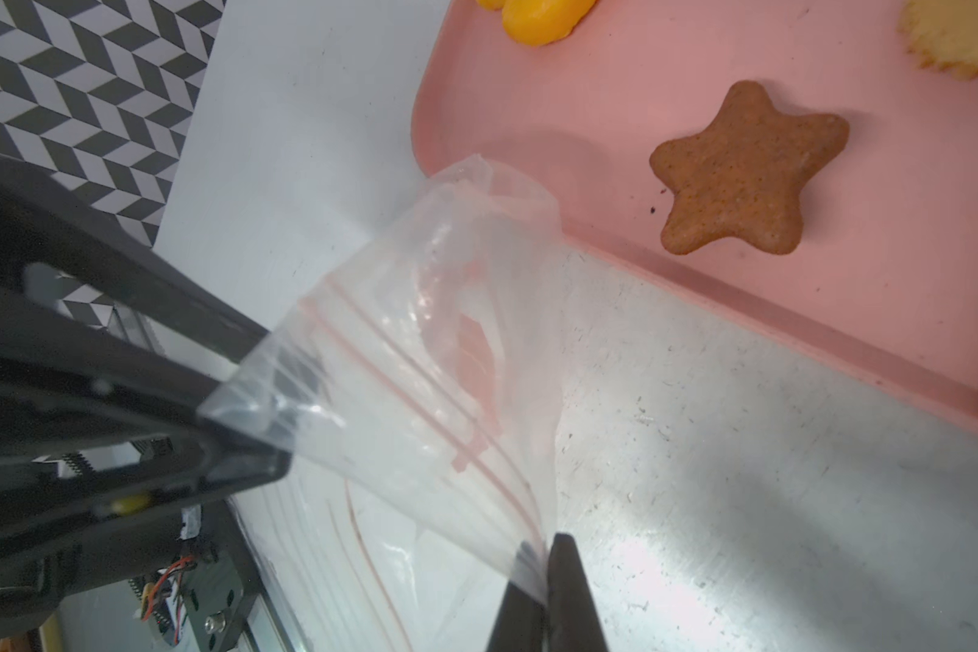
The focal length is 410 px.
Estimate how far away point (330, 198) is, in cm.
24.6
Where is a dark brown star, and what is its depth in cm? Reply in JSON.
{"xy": [741, 168], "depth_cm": 11.8}
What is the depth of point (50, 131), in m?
0.398
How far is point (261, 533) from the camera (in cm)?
25.0
